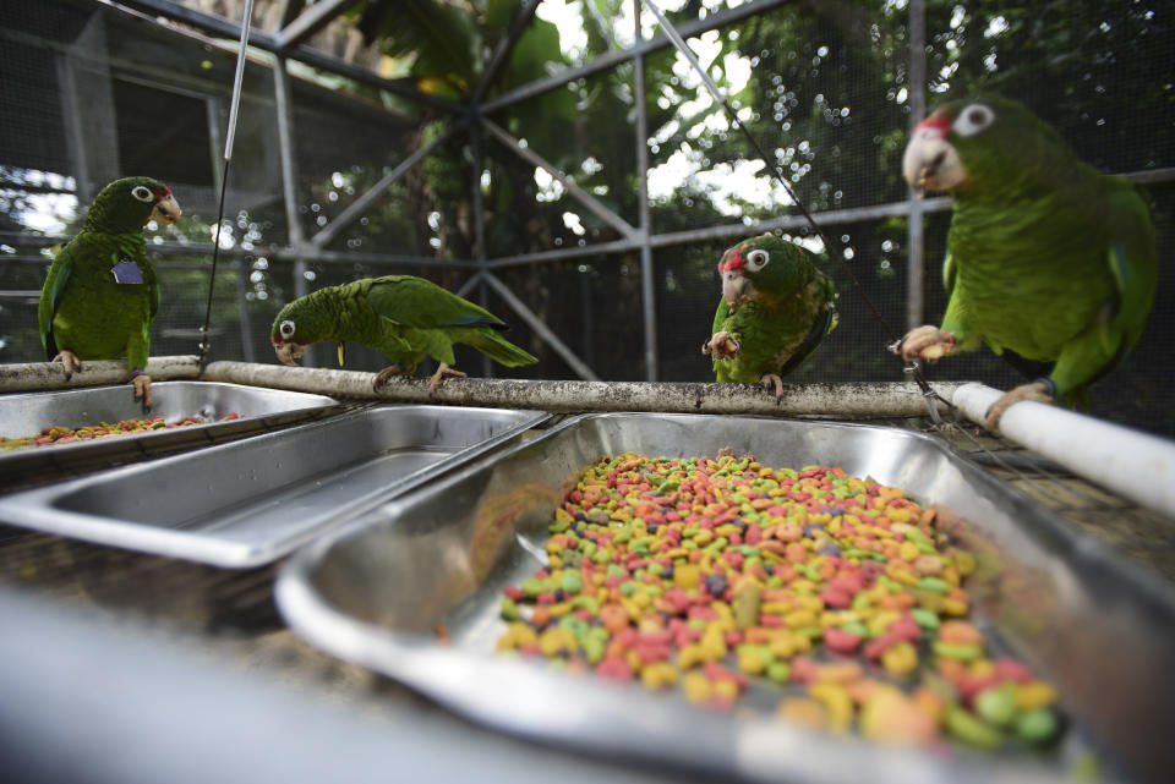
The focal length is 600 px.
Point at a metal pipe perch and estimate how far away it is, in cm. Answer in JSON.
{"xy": [589, 393], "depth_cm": 65.0}
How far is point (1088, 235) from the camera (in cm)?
45.1
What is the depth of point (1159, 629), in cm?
24.6
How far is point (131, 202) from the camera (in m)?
0.796
